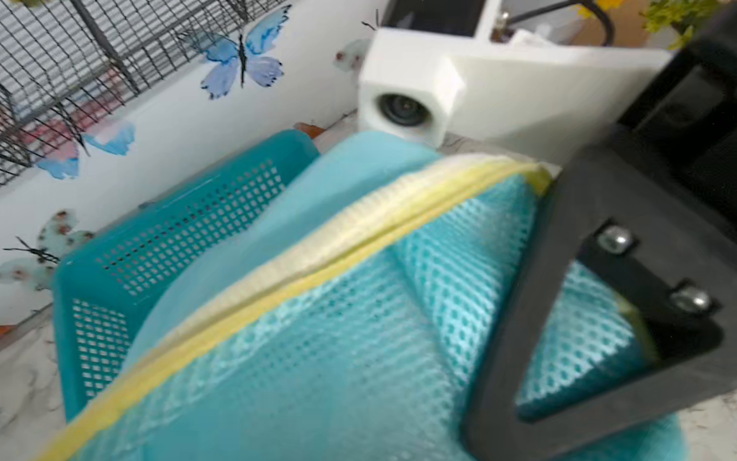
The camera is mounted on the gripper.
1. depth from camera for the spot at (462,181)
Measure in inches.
The depth is 4.5 in.
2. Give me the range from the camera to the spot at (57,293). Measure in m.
It's 0.448 m away.
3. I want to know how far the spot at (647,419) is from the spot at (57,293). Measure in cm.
That's roughly 54.3 cm.
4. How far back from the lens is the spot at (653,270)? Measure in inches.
About 4.4 in from the camera.
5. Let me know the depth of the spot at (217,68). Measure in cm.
Depth: 52.7 cm.
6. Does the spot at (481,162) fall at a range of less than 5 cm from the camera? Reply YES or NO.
NO
